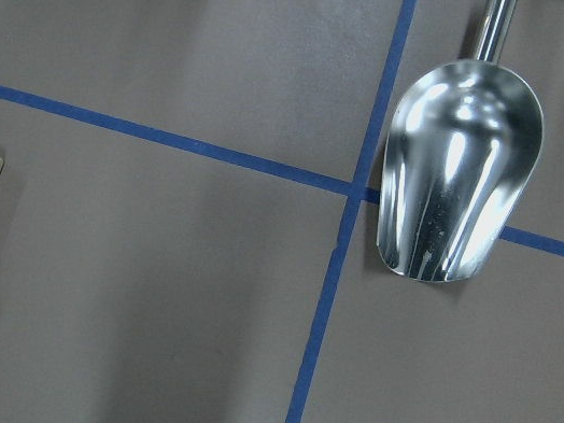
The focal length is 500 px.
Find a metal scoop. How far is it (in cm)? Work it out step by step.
Pixel: (456, 171)
Edge pixels: (408, 90), (539, 150)
Span in pixels = √((539 - 408)² + (150 - 90)²) = 144 px
Actual span ≈ 9.1 cm
Depth = focal length · actual span / span in pixels = 500 · 9.1 / 144 = 31.6 cm
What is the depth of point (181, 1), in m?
0.387
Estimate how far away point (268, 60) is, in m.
0.377
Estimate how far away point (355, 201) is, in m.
0.359
